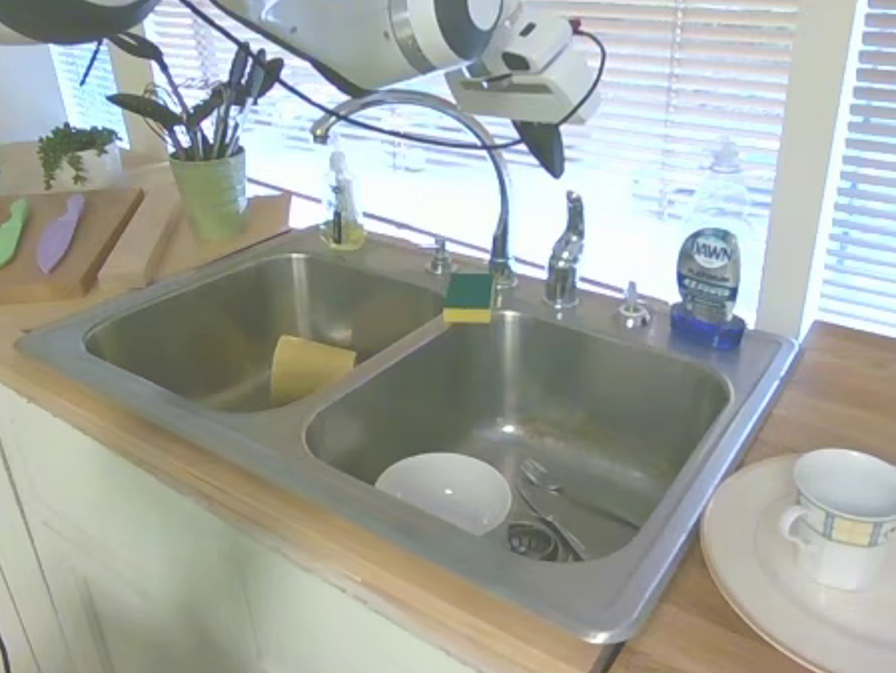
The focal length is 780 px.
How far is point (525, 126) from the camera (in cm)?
89.5
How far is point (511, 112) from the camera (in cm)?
87.7
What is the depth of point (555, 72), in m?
0.776
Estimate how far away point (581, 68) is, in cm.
78.8
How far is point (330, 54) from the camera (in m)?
0.722
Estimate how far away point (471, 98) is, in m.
0.910
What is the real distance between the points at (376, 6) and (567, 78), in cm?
20.2
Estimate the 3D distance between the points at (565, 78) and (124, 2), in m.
0.488
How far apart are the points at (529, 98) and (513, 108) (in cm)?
3.7
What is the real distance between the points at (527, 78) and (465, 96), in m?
0.139
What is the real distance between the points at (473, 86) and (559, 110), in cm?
12.6
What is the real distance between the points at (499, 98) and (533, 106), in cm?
5.0
